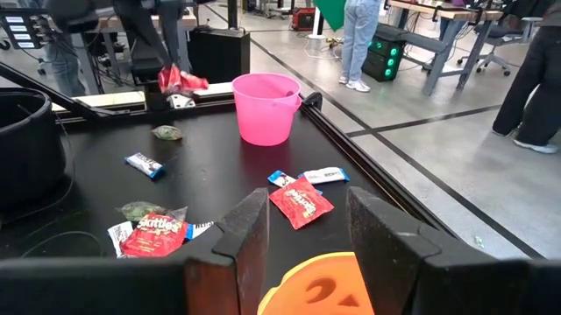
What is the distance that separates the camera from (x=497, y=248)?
1.503m

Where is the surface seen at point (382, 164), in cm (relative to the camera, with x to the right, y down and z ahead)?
(74.8, 6.9, 207.2)

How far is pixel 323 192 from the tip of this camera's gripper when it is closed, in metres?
0.409

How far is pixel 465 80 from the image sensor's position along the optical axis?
11.512 feet

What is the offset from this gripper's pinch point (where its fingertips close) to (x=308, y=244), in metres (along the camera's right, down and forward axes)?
(0.032, 0.112, 0.305)

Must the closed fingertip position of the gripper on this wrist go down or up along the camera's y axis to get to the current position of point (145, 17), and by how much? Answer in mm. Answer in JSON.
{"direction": "up", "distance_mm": 169}

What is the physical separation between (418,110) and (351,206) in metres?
3.142

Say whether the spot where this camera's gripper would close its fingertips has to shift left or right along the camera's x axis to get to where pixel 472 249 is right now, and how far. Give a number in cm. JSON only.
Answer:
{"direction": "right", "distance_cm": 3.2}

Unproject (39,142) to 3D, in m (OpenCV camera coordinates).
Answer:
(-0.360, -0.018, 0.422)

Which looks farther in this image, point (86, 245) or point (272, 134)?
point (272, 134)

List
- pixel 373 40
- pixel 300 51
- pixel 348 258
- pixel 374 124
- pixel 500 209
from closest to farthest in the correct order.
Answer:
pixel 348 258 < pixel 500 209 < pixel 374 124 < pixel 373 40 < pixel 300 51

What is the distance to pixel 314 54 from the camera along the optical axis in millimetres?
4258

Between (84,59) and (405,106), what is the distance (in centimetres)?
280.4

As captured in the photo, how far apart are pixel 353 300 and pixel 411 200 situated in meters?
0.267

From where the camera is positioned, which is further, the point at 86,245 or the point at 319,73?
the point at 319,73

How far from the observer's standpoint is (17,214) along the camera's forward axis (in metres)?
0.424

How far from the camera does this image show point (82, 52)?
184.0cm

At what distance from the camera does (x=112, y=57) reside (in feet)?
8.608

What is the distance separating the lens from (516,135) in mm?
2515

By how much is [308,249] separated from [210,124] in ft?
1.325

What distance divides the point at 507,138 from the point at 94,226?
3.137 m

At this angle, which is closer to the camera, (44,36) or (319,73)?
(44,36)

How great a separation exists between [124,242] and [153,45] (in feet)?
0.839

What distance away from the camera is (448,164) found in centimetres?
212.4

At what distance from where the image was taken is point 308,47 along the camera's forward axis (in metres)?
4.581

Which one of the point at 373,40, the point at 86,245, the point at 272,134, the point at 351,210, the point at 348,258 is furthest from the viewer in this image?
the point at 373,40

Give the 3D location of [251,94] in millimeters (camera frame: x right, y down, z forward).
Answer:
(-66, -140, 658)
